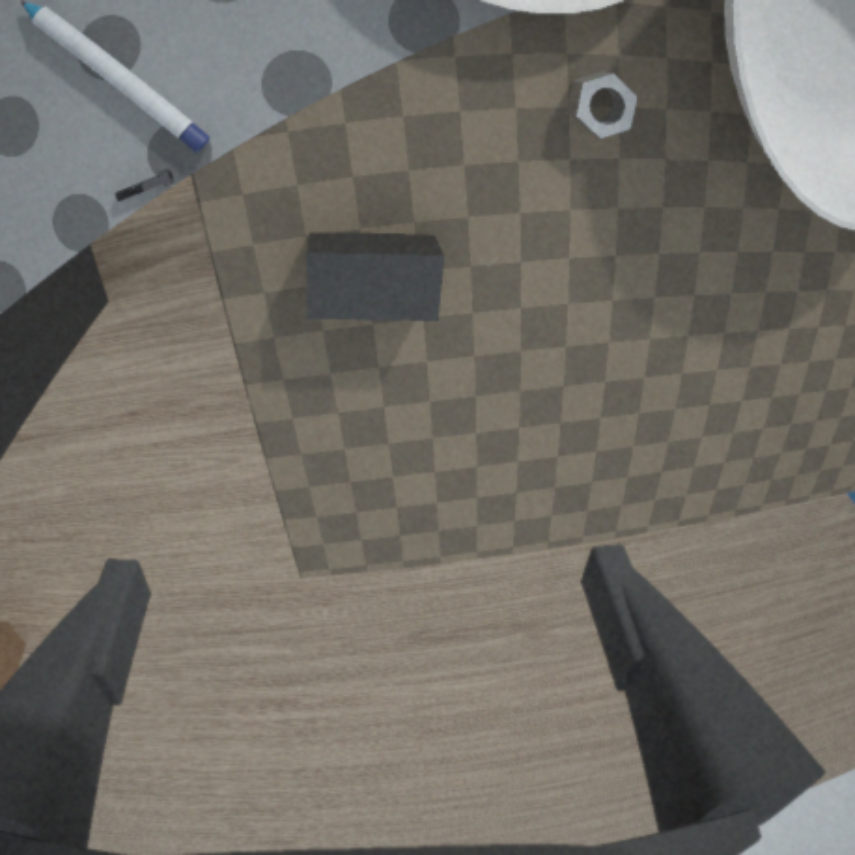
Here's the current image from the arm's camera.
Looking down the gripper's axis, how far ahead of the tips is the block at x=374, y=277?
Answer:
Roughly 0.159 meters.
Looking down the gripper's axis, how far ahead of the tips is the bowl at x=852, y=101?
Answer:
Roughly 0.184 meters.
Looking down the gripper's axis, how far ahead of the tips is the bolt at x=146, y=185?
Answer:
Roughly 0.179 meters.
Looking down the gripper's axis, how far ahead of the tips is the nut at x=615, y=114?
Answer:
Roughly 0.182 meters.
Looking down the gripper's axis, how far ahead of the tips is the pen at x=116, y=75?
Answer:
Roughly 0.175 meters.
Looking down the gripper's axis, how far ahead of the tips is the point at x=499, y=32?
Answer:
Roughly 0.186 meters.
